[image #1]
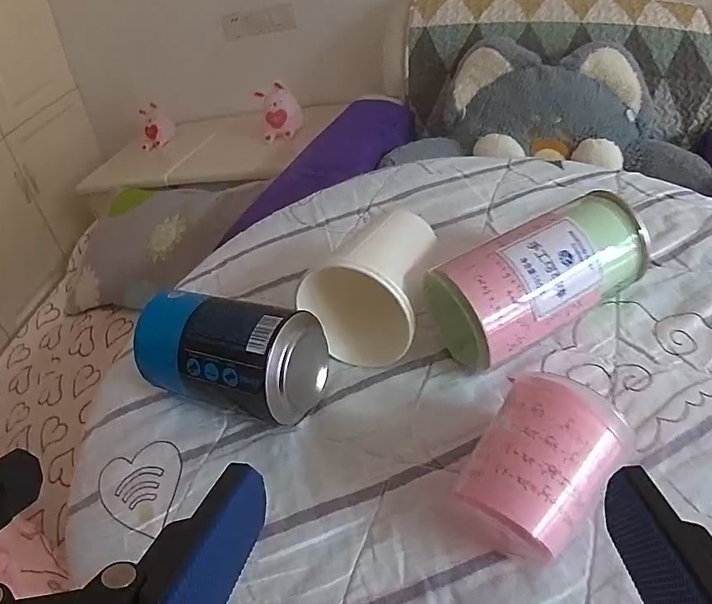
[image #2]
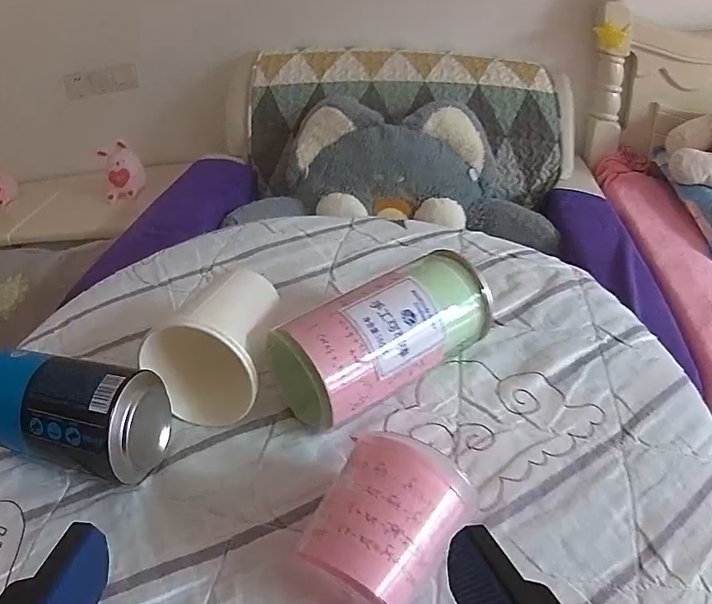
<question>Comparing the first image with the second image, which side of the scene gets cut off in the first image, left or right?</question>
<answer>Right</answer>
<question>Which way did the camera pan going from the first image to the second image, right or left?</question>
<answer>Right</answer>
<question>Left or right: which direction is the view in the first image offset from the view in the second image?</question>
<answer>Left</answer>
